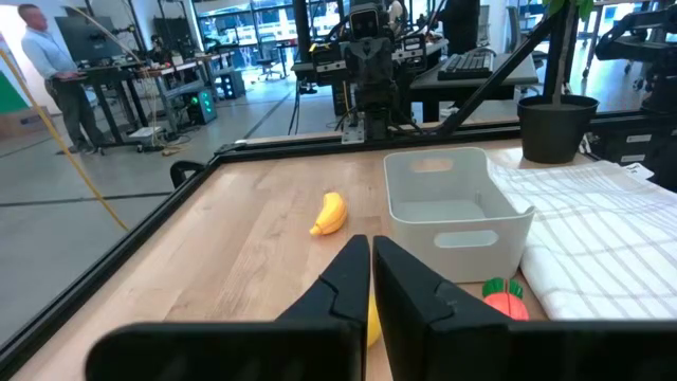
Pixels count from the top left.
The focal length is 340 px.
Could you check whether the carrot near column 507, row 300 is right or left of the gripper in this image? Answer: right
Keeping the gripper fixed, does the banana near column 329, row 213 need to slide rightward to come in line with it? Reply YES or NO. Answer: YES
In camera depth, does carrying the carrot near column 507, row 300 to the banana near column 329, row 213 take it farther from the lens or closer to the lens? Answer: farther
